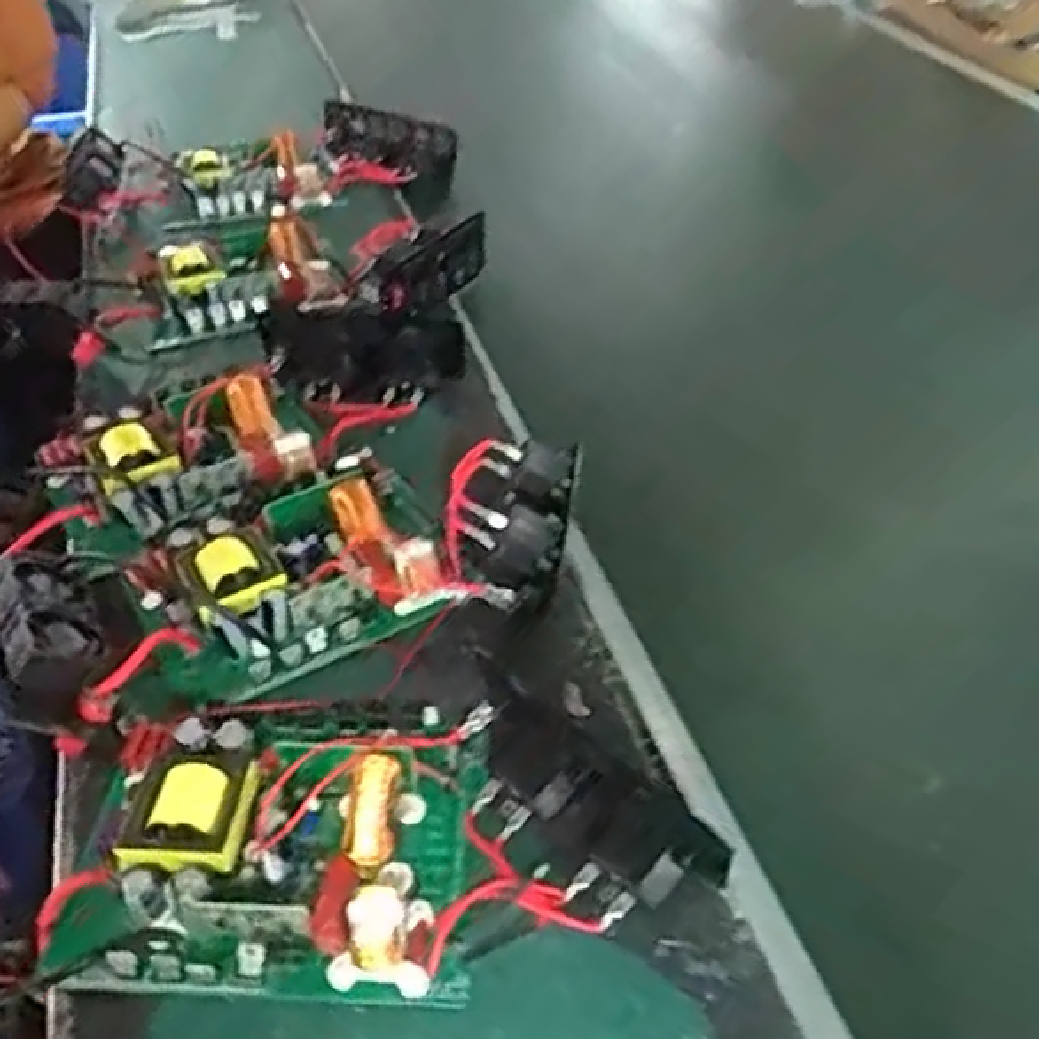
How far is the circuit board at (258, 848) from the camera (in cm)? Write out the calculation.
Opposite edges: (43, 973), (465, 973)
Physical size ≈ 17.7 cm
Apparent size = 465 - 43 = 422 px
Focal length ≈ 990 px
Distance from the camera = focal length * physical size / apparent size = 990 * 17.7 / 422 = 41.5 cm
